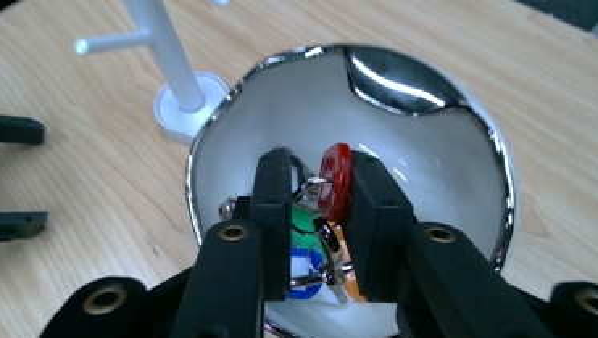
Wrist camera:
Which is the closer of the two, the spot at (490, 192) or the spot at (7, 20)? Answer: the spot at (490, 192)
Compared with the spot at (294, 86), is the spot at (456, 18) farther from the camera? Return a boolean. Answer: true
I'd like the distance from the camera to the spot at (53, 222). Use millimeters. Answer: 240 mm
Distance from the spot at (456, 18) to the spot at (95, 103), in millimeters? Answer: 315 mm
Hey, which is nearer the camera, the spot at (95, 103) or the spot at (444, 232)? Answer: the spot at (444, 232)
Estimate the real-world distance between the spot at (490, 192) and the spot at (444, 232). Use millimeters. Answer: 68 mm
